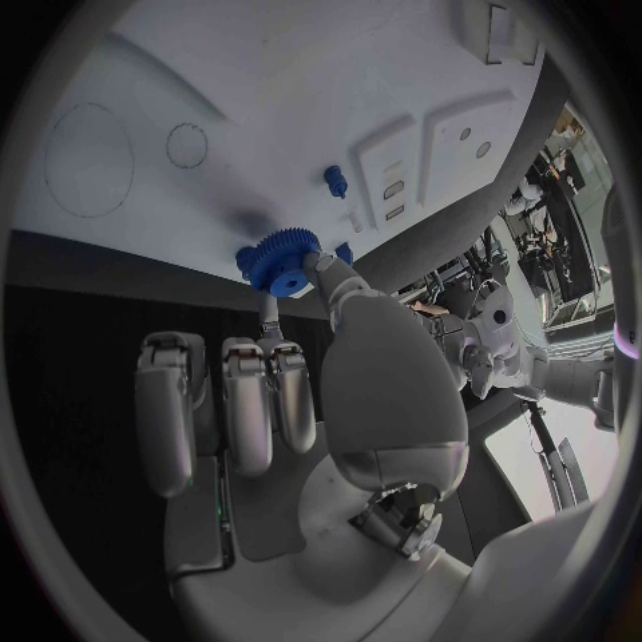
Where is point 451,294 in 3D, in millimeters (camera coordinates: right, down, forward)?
(1102, -168, 1227)

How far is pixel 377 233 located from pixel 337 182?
0.429ft

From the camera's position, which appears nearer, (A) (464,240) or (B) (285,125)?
(B) (285,125)

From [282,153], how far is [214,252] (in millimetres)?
90

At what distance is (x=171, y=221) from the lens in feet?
0.303

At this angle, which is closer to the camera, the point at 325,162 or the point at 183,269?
the point at 325,162

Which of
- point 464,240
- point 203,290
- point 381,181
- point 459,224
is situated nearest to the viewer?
point 381,181

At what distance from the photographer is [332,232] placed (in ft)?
0.617

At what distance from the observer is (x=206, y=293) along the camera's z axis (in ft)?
0.629

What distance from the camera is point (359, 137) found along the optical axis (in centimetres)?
9.8

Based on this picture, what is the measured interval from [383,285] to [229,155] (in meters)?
0.466

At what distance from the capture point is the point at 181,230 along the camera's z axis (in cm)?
10.3

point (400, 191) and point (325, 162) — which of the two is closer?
point (325, 162)

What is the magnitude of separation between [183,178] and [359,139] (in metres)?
0.115

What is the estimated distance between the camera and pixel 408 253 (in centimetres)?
34.4

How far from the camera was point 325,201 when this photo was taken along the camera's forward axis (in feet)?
0.473

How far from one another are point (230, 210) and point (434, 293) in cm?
158.3

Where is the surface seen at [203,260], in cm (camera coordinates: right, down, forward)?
(-10.1, -4.4, 14.0)

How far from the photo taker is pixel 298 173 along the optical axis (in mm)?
110

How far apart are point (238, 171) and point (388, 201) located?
0.141m

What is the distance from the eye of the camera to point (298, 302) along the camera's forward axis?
0.350 m

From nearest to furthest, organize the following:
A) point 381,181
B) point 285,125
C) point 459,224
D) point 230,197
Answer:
1. point 285,125
2. point 230,197
3. point 381,181
4. point 459,224

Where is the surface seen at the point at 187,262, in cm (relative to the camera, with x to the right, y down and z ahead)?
(-11.4, -4.1, 13.2)
